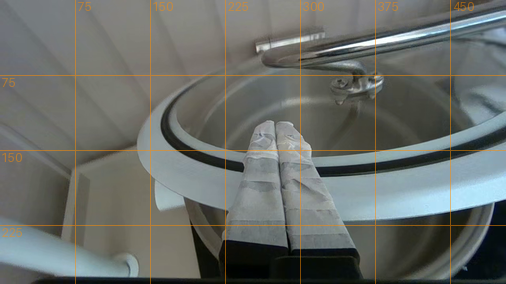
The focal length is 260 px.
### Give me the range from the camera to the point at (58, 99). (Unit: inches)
Approx. 15.4 in.

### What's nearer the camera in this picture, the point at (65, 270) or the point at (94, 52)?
The point at (65, 270).

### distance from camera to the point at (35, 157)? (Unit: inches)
Approx. 17.2 in.

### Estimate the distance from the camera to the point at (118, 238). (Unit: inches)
Approx. 15.5 in.

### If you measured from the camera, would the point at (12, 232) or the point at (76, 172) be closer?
The point at (12, 232).

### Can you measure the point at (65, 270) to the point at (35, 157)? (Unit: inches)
Approx. 10.2 in.

